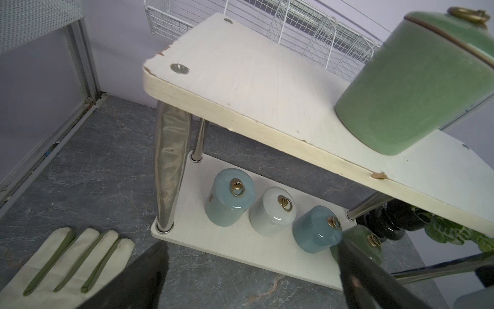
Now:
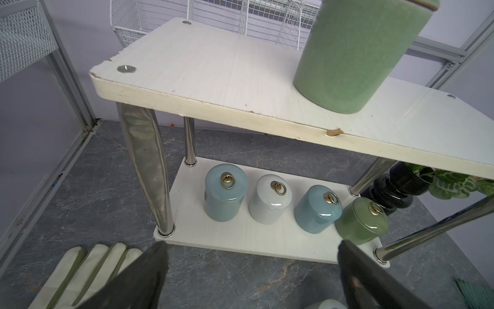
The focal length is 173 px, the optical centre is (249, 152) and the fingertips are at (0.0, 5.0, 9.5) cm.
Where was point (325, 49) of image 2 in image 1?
[381, 89]
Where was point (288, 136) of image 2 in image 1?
[331, 170]
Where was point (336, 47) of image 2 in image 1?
[396, 91]
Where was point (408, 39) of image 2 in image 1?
[472, 99]
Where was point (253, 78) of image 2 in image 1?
[298, 99]
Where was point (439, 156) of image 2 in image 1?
[469, 215]
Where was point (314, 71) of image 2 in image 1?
[363, 108]
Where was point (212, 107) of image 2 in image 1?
[266, 129]
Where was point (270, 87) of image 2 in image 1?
[316, 112]
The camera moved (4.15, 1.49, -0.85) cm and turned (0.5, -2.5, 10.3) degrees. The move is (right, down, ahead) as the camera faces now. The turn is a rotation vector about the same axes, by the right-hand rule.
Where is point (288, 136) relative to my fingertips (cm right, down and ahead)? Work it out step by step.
In image 1: (331, 170)
Lens distortion: small
Corrected for the turn = (331, 170) rotated by (-0.5, 2.5, -10.3) degrees = (343, 156)
Disparity in x = 343 - 288 = 55 px
Pixels from centre = 343 - 249 = 94 px
Depth = (focal length * move right - pixels from centre * move ahead) / disparity = (173 * 4.15 - 94 * (-0.85)) / 55 = (717.95 - (-79.9)) / 55 = 797.85 / 55 = 14.5 cm
Right of the camera = (x - centre x) * depth / focal length = (288 - 249) * 14.5 / 173 = 3.3 cm
Down from the camera = (y - centre y) * depth / focal length = (136 - 152) * 14.5 / 173 = -1.3 cm
Offset = (right, down, depth) - fingertips = (3.3, -1.3, 14.5) - (0.0, 5.0, 9.5) = (3.3, -6.3, 5.0) cm
If I closed now, would that point be between the fingertips? no
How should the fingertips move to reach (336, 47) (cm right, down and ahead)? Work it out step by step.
In image 1: (396, 91)
Lens distortion: small
Corrected for the turn = (396, 91) rotated by (-0.5, 2.5, -10.3) degrees = (395, 64)
Disparity in x = 395 - 336 = 59 px
Pixels from centre = 395 - 249 = 146 px
Depth = (focal length * move right - pixels from centre * move ahead) / disparity = (173 * 4.15 - 146 * (-0.85)) / 59 = (717.95 - (-124.1)) / 59 = 842.05 / 59 = 14.3 cm
Right of the camera: about 7.2 cm
Down from the camera: about -8.1 cm
Offset = (right, down, depth) - fingertips = (7.2, -8.1, 14.3) - (0.0, 5.0, 9.5) = (7.2, -13.1, 4.8) cm
If I closed now, would that point be between the fingertips? no
